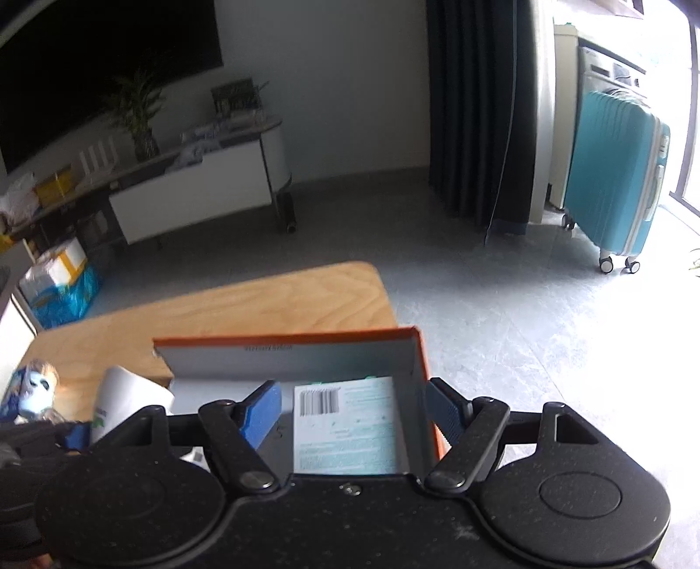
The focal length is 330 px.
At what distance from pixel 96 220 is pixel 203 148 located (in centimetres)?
75.8

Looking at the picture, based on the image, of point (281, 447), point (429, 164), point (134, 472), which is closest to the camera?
point (134, 472)

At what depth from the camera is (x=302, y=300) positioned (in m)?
0.342

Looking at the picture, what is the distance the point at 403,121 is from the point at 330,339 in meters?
1.415

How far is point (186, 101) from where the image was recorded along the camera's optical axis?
1.066 meters

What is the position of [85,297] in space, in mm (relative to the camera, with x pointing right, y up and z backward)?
(-1107, 48, -1013)

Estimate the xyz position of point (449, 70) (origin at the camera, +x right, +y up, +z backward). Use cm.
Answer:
(35.8, 89.1, -94.0)

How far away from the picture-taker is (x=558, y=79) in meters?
0.893

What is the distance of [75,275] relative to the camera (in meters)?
0.964

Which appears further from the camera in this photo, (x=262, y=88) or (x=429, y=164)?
(x=429, y=164)

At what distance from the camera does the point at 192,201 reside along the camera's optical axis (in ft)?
3.225

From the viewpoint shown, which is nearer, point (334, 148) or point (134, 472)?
point (134, 472)

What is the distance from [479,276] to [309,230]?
66.5cm

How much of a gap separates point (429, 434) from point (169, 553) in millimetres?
164

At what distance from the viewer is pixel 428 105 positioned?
49.48 inches

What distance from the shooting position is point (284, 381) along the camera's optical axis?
0.846ft

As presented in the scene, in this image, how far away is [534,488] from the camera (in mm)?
49

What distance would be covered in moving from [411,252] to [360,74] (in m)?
0.836

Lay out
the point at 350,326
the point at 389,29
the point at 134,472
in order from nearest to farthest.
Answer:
the point at 134,472 → the point at 350,326 → the point at 389,29

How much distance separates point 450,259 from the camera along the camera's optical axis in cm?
102.3

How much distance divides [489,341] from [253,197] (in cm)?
86.8

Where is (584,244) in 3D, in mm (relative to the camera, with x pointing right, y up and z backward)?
(920, 259, -1044)

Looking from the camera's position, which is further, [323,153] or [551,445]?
[323,153]
